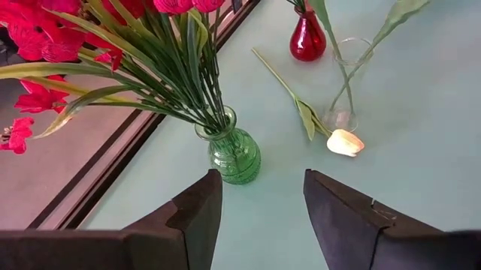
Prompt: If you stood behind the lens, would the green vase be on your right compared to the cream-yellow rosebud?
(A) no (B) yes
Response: A

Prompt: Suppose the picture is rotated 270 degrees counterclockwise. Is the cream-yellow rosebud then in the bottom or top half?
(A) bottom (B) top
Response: A

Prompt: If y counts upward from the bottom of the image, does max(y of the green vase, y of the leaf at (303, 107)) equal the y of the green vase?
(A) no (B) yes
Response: A

